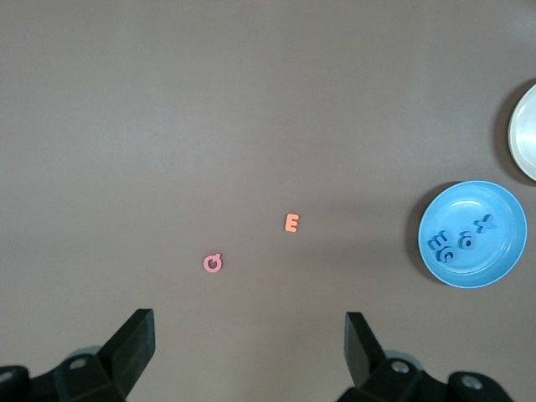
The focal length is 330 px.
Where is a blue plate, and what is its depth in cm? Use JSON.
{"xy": [473, 225], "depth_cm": 59.5}
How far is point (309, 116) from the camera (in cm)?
57.5
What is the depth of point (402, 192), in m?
0.593
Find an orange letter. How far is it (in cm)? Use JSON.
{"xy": [291, 226], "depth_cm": 59.0}
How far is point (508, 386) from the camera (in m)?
0.641
